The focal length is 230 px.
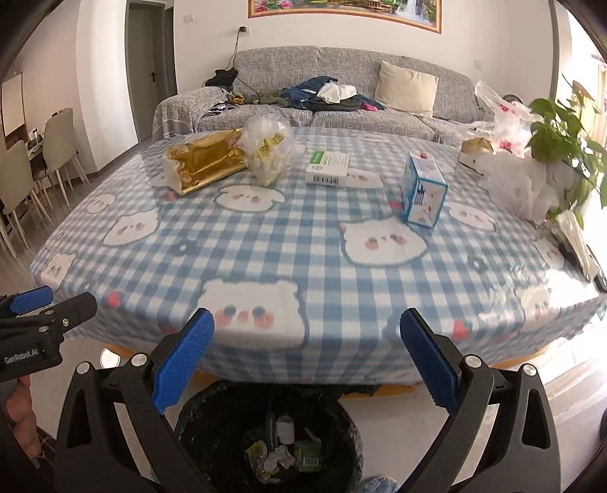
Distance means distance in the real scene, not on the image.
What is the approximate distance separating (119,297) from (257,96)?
1.592m

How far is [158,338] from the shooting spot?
0.658ft

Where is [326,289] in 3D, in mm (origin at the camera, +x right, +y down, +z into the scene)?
(15, 37, 205)

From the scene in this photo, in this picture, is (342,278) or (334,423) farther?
(334,423)

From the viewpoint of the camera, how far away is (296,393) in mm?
304

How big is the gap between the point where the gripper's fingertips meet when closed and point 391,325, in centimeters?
8.6

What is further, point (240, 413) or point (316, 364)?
point (240, 413)

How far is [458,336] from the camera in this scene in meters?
0.170

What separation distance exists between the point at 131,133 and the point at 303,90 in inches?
97.80

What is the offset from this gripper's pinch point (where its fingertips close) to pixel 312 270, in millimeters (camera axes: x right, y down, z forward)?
(1, -14, 92)

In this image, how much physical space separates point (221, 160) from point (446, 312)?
0.413m

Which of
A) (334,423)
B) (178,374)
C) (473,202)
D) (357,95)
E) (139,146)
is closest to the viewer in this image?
(178,374)

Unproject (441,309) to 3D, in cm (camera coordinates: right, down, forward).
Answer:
(12.2, 5.7, 18.6)

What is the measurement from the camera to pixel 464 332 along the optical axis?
0.556 feet

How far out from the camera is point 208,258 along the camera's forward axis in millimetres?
230

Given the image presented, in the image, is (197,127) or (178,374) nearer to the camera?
(178,374)

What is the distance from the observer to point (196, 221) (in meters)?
0.275

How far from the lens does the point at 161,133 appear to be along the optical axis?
1.020 meters

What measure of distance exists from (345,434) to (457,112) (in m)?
2.024

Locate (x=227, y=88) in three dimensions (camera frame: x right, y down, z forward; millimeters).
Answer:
(-599, -1161, 1350)

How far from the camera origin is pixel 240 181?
0.356 metres

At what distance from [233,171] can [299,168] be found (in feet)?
0.374

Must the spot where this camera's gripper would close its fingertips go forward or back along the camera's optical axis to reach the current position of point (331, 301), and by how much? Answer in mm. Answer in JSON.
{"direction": "forward", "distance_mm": 66}

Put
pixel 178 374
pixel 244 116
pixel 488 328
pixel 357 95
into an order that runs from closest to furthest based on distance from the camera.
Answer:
1. pixel 178 374
2. pixel 488 328
3. pixel 244 116
4. pixel 357 95

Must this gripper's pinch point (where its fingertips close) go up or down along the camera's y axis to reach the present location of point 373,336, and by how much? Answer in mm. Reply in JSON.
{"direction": "down", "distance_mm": 34}

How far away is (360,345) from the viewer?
0.565ft

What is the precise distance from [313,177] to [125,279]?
0.287m
